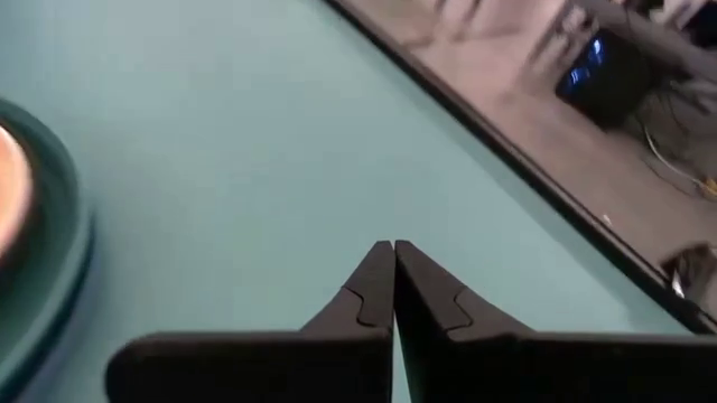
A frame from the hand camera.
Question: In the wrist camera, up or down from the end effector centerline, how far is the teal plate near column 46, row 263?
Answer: 28 millimeters down

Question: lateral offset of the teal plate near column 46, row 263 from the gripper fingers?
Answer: 150 millimeters left

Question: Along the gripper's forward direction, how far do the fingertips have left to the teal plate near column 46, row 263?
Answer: 45 millimeters

